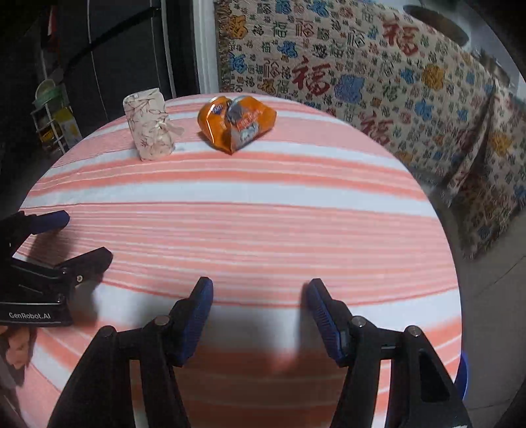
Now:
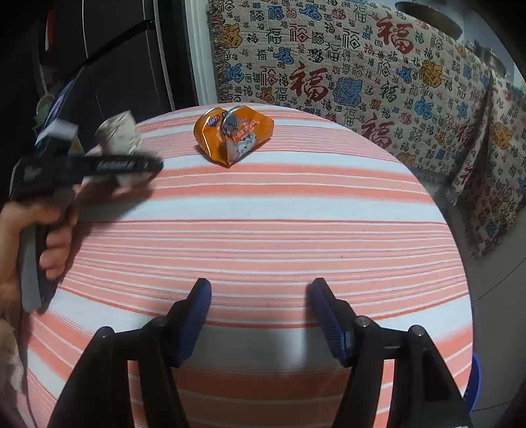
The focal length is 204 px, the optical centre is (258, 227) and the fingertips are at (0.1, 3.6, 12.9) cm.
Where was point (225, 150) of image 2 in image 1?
[229, 137]
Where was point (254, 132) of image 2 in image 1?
[257, 122]
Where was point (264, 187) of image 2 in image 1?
[266, 174]
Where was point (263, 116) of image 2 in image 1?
[266, 106]
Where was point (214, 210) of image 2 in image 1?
[216, 194]
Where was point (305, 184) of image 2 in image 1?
[305, 174]
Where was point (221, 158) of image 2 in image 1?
[224, 145]
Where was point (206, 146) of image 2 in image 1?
[209, 132]
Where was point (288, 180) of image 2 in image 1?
[289, 169]
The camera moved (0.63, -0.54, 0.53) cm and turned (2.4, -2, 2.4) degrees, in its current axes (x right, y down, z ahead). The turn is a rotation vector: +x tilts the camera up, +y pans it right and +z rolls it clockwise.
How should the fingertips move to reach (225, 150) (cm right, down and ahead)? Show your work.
Match in image 1: (229, 137)
Lens distortion: small
Corrected for the turn = (229, 137) rotated by (-2.4, 2, -2.4) degrees = (233, 149)
Parallax in x = 233 − 225 = 8 px, too small to triangulate
Estimated depth ≈ 21.0 cm
Right of the camera ≈ -3.6 cm
Down from the camera ≈ -8.5 cm
From the fingertips = (right, down, depth) − fingertips = (-3.6, -8.5, 21.0) − (0.1, 3.6, 12.9) = (-3.7, -12.1, 8.1) cm
Between the fingers? no
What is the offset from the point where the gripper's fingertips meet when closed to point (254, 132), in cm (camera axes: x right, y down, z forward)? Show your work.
Match in image 1: (257, 122)
Lens distortion: small
Corrected for the turn = (257, 122) rotated by (-2.4, 2, -2.4) degrees = (260, 133)
Parallax in x = 260 − 254 = 6 px, too small to triangulate
Estimated depth ≈ 20.9 cm
Right of the camera ≈ -0.4 cm
Down from the camera ≈ -10.6 cm
From the fingertips = (right, down, depth) − fingertips = (-0.4, -10.6, 20.9) − (0.1, 3.6, 12.9) = (-0.5, -14.2, 8.0) cm
Between the fingers? no
